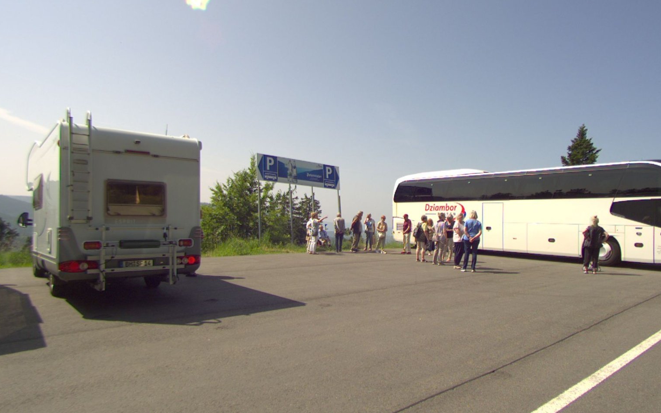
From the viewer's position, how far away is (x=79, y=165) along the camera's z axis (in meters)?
6.77

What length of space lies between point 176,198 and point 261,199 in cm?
1562

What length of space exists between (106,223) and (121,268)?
0.74m

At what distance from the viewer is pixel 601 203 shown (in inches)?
564

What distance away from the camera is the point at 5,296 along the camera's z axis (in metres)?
7.91

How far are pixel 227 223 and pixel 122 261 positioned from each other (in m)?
14.7

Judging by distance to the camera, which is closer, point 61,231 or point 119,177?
point 61,231

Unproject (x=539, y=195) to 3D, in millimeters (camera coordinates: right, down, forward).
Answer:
(7788, -385, 15956)

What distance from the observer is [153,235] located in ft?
24.2

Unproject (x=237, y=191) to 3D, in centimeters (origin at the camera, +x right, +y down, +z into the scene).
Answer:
(-481, -74, 2257)

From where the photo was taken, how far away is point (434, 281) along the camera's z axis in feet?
32.7

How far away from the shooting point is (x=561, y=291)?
8868 millimetres

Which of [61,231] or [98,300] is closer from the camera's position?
[61,231]

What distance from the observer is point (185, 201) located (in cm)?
779

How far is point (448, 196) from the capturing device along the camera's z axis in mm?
19306

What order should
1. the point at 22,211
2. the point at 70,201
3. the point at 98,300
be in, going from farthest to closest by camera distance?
the point at 22,211
the point at 98,300
the point at 70,201

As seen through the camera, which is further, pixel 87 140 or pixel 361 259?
pixel 361 259

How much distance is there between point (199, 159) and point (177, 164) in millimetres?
411

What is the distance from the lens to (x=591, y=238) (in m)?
12.3

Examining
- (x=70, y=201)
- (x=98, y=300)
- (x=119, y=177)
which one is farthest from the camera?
(x=98, y=300)

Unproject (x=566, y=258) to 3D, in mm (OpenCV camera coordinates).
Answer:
(8970, 1893, 16212)

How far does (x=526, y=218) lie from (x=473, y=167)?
10.6ft

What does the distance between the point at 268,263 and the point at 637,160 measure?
39.7ft
